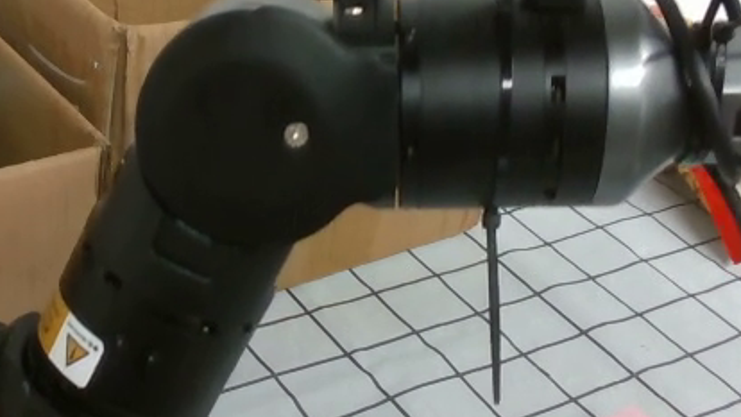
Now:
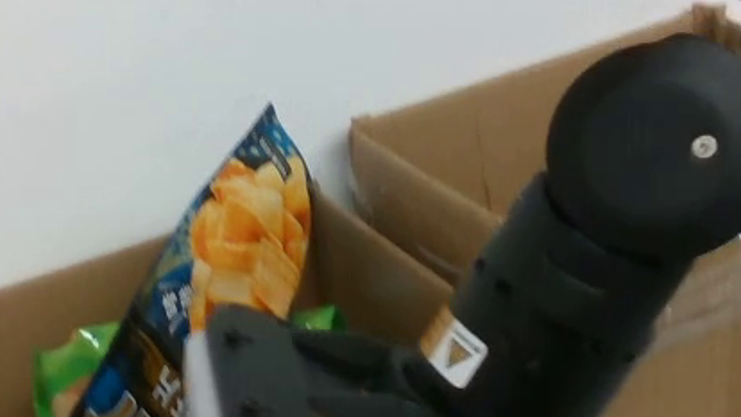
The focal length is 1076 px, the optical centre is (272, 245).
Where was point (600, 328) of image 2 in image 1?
moved
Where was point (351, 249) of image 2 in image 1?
out of view
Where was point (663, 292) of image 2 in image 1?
moved
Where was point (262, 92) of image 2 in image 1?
out of view
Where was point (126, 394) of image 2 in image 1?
out of view
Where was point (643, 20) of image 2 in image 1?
out of view
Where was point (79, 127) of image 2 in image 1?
out of view
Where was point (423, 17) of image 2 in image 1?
out of view
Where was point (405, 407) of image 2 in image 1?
moved
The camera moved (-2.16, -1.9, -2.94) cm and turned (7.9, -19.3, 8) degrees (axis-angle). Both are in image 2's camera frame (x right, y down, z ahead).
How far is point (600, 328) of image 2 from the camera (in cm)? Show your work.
In image 1: it moved, so can't triangulate
Depth by eye ≈ 30.6 cm
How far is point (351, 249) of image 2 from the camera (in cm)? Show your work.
In image 1: out of view, so can't triangulate
Depth by eye ≈ 60.9 cm
